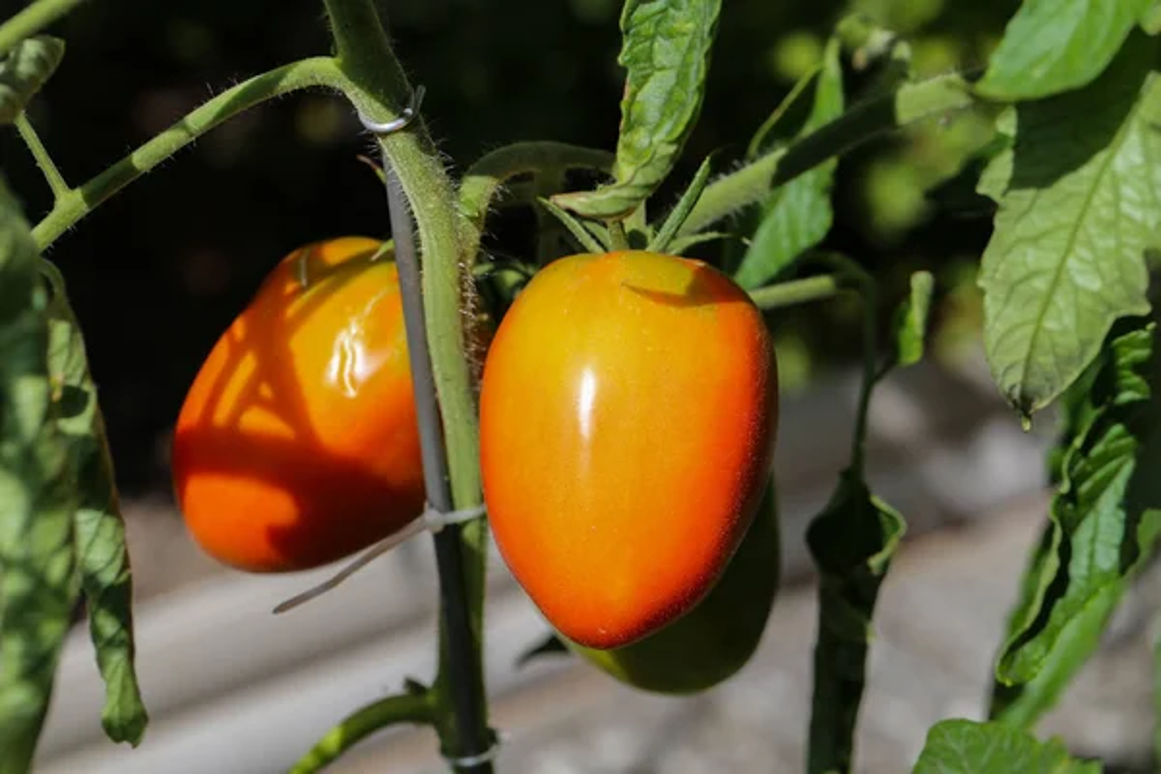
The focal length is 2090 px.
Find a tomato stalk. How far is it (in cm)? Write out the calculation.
Position in the image: (800, 291)
Opposite edges: (753, 300), (850, 283)
Span in pixels = √((850 - 753)² + (300 - 283)²) = 98 px
Actual span ≈ 2.2 cm
Depth = focal length · actual span / span in pixels = 2090 · 2.2 / 98 = 46.9 cm
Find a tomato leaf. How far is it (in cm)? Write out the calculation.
Position in the image: (95, 523)
Opposite edges: (53, 267), (134, 744)
Span in pixels = √((134 - 53)² + (744 - 267)²) = 484 px
Actual span ≈ 8.9 cm
Depth = focal length · actual span / span in pixels = 2090 · 8.9 / 484 = 38.4 cm
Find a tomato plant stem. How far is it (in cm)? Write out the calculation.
Position in the image: (180, 140)
Opposite edges: (33, 229), (327, 59)
Span in pixels = √((327 - 33)² + (229 - 59)²) = 340 px
Actual span ≈ 6.0 cm
Depth = focal length · actual span / span in pixels = 2090 · 6.0 / 340 = 36.9 cm
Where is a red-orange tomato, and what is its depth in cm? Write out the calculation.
Position in the image: (624, 438)
Opposite edges: (596, 647), (651, 256)
Span in pixels = √((651 - 596)² + (647 - 256)²) = 395 px
Actual span ≈ 7.2 cm
Depth = focal length · actual span / span in pixels = 2090 · 7.2 / 395 = 38.1 cm
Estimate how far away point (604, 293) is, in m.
0.381
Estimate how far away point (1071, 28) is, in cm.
36.0
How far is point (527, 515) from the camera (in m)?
0.383
